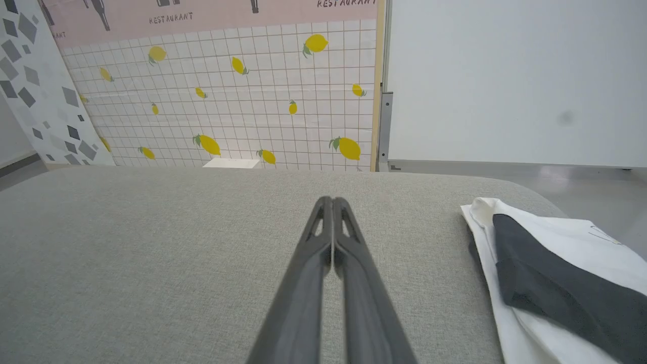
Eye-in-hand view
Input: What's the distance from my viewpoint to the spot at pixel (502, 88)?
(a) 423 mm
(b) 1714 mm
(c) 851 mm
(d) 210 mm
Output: c
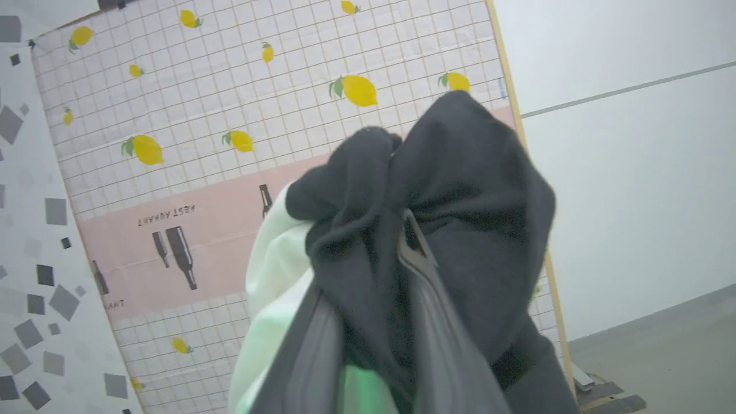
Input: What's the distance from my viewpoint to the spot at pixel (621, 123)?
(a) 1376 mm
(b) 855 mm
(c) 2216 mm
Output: b
